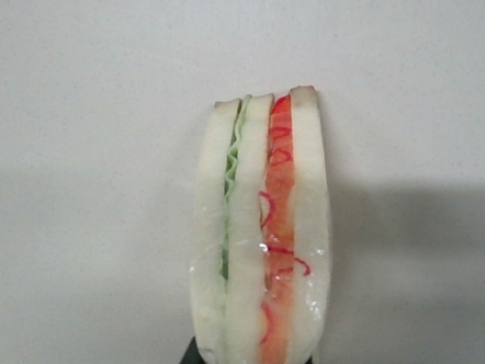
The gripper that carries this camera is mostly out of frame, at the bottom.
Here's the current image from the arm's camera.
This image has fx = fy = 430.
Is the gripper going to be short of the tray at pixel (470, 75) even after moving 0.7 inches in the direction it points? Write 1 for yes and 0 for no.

1

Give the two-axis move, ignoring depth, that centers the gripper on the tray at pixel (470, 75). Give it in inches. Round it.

right 4 and up 4

